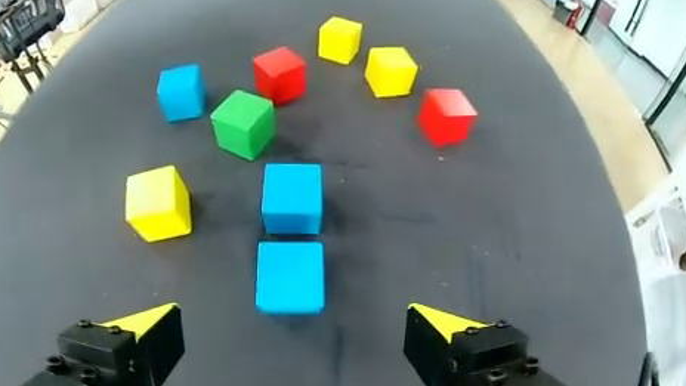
In a copy of this image mirrored left-to-right, is the yellow cube at pixel x=155, y=194 to the left or right of the blue cube at pixel x=290, y=268?
Answer:
right
If your gaze crosses the photo side to side and lands on the yellow cube at pixel x=155, y=194 earlier than the blue cube at pixel x=290, y=268, which edge is it heading toward, left or right?
Answer:
right
Turn the image a quarter turn counterclockwise. Which of the green cube at pixel x=244, y=120 or the blue cube at pixel x=290, y=268 would then be further right?
Answer:
the blue cube
